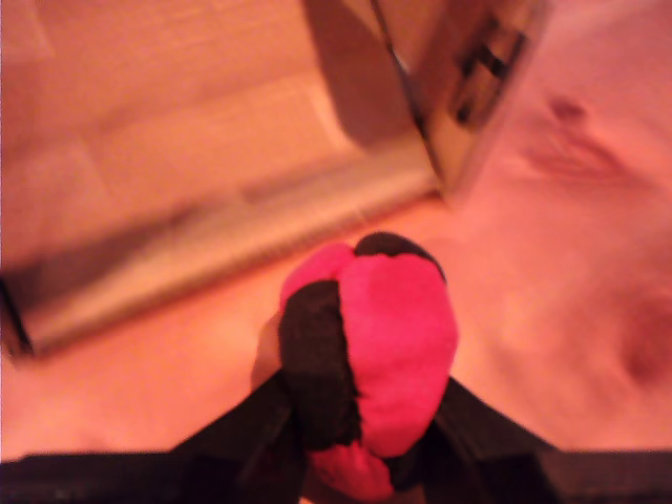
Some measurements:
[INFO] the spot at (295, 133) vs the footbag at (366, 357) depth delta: 8cm.
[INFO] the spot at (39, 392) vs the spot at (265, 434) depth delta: 5cm.
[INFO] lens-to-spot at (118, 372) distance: 14cm.
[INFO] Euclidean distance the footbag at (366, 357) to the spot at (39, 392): 11cm.
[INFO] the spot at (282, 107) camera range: 16cm.
